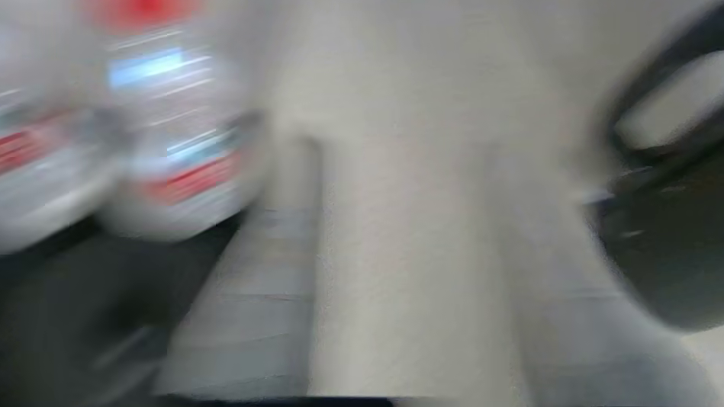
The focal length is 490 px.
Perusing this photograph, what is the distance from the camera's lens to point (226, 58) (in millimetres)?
420

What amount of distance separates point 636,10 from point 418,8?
0.787 ft

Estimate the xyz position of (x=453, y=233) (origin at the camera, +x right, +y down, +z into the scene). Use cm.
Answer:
(7.0, 2.3, 37.3)

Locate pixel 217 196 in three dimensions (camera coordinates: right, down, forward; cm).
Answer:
(-8.8, -0.5, 30.1)

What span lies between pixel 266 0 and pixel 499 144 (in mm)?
252

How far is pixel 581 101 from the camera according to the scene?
17.51 inches

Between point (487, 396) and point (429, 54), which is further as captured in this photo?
point (429, 54)

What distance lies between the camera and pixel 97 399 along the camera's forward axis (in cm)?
26.7

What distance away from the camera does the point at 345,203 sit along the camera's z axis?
0.372m

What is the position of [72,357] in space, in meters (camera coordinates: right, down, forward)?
(-0.162, 0.086, 0.277)

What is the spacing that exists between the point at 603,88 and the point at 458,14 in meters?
0.154

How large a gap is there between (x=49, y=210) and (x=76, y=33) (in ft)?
0.636

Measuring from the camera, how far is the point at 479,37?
0.460m

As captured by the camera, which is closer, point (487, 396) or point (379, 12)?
point (487, 396)

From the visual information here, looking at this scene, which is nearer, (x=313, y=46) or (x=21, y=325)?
(x=21, y=325)

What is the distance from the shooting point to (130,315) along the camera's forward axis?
28.6cm

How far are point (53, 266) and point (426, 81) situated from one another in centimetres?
31.3

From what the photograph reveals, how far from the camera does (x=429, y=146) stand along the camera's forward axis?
402 millimetres

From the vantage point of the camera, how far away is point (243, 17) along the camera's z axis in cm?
44.1

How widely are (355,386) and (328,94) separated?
9.08 inches

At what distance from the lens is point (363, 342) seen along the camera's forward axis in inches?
13.08
